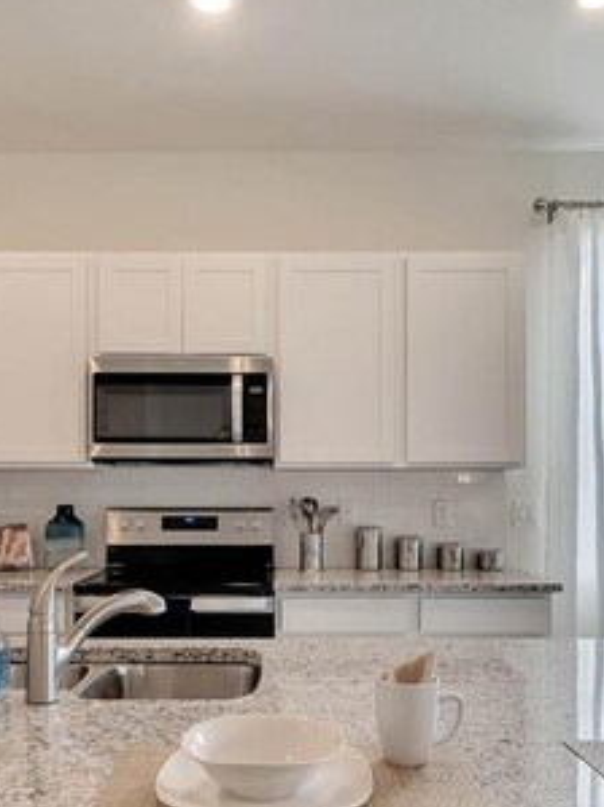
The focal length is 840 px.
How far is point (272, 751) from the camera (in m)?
0.972
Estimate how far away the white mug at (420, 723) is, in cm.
105.2
